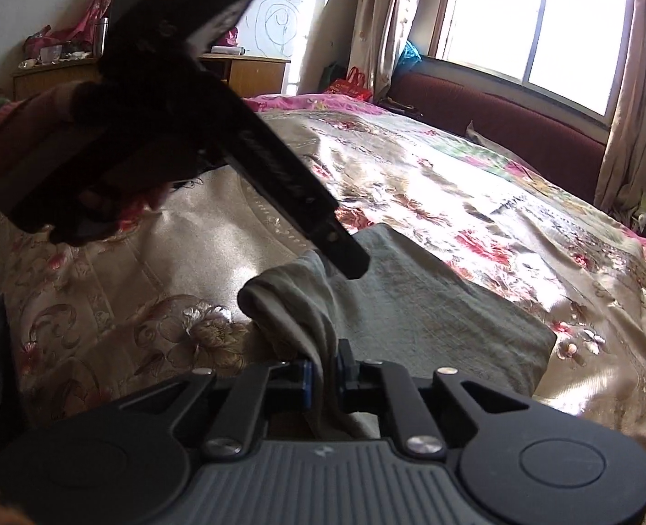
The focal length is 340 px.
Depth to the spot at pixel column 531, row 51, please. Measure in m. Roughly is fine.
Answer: The depth is 1.74 m.
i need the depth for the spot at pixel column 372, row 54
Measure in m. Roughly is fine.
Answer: 2.16 m or so.
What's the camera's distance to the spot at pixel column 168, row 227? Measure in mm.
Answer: 315 mm from the camera.
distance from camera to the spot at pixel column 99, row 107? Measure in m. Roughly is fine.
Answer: Maybe 0.12 m.
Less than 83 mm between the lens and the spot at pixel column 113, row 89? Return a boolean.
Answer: false
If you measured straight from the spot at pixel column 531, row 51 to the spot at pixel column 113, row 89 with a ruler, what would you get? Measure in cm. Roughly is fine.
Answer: Estimated: 267 cm.
